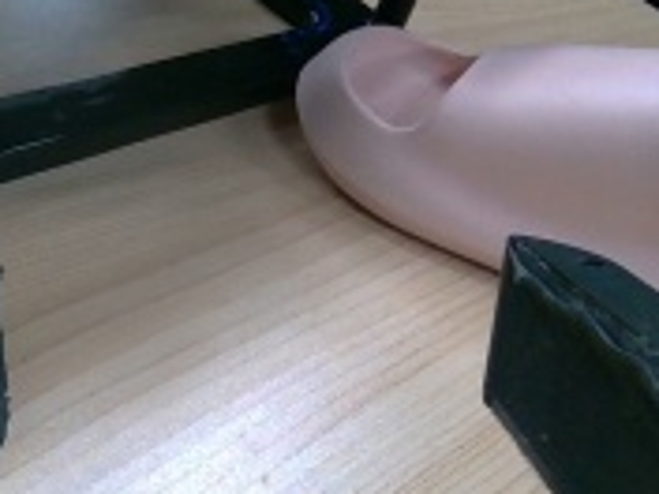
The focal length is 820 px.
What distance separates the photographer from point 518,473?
0.821ft

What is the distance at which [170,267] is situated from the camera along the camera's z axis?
0.26m

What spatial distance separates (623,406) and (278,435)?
15.1 cm

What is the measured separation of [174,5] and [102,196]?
0.15 m

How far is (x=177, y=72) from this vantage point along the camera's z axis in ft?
1.06

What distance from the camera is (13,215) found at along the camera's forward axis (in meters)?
0.25

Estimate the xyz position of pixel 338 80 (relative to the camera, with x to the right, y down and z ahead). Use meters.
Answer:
(0.002, -0.061, 0.312)

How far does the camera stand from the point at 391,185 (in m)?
0.30

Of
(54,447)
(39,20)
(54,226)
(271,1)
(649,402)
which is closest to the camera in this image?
(649,402)

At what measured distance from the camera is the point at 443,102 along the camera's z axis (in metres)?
0.30

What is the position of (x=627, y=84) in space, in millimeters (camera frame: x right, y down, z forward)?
(95, -52, 290)

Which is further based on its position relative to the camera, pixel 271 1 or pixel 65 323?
pixel 271 1

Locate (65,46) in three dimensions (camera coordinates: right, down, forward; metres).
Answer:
(-0.109, -0.083, 0.330)

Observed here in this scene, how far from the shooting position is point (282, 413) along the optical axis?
234mm

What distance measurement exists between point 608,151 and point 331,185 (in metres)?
0.10

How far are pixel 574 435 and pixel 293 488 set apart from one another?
132 millimetres

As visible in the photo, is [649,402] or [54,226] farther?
[54,226]

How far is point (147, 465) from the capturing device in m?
0.20

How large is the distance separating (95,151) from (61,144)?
1.5 cm

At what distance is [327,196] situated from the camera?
0.32 meters

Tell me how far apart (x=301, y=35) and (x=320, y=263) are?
0.14 meters

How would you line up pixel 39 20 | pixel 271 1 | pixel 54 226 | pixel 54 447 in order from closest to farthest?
pixel 54 447 < pixel 54 226 < pixel 39 20 < pixel 271 1
